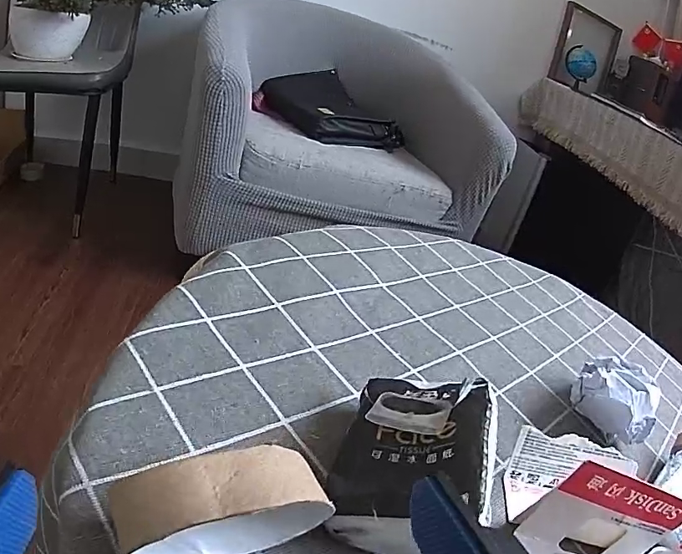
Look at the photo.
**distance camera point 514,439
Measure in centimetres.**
23.4 cm

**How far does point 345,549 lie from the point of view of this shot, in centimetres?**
15.6 cm

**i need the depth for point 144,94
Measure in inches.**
58.1 in

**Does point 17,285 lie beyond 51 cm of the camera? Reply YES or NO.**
YES

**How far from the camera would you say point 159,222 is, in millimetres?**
1383 mm

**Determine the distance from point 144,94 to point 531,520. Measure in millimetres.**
1615 mm

